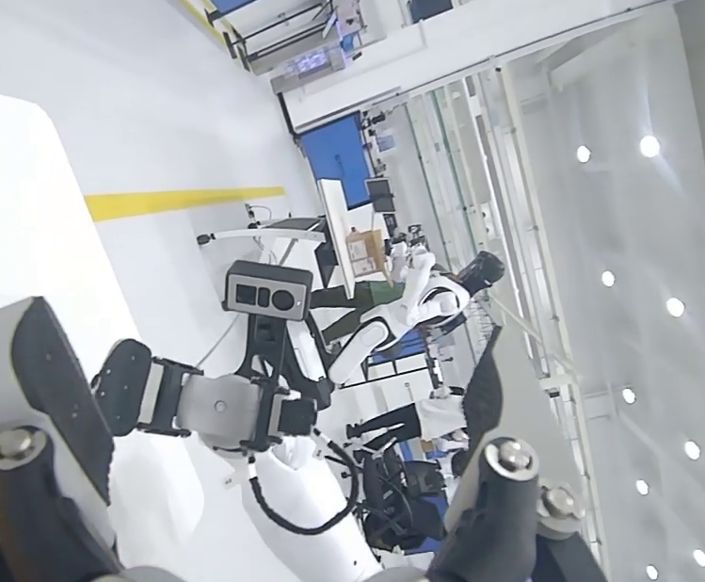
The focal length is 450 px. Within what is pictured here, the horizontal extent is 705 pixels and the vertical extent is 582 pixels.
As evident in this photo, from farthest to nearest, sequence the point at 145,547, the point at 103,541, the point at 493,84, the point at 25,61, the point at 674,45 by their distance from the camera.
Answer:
the point at 493,84
the point at 674,45
the point at 25,61
the point at 145,547
the point at 103,541

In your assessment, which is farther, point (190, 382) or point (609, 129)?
point (609, 129)

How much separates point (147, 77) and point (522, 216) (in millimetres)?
4878

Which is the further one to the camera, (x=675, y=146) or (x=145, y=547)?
(x=675, y=146)

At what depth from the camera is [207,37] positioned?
137.53 inches

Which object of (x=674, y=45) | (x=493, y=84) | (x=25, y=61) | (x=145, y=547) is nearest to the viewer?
(x=145, y=547)

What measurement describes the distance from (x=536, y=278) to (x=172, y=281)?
17.149 feet

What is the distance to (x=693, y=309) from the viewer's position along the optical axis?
17.006 ft

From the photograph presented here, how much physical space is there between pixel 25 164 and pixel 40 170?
0.069 ft

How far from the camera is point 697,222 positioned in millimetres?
4890

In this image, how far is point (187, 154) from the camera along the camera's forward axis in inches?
100.89

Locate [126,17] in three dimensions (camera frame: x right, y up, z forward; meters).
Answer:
(-1.191, 1.472, 2.250)

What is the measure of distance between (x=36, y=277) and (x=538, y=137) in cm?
614.8

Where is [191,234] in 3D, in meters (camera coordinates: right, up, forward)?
(-0.857, 0.307, 2.341)

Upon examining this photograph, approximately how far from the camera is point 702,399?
5397mm

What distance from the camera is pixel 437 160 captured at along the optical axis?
6.097 meters

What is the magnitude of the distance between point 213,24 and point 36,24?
2.516m

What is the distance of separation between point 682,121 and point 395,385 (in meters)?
3.729

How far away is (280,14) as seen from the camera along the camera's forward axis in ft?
13.749

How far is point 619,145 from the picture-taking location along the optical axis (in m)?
5.284

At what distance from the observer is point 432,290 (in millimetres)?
2618

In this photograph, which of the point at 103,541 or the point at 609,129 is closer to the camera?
the point at 103,541

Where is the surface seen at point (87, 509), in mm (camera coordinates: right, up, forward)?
(-46, -38, 70)
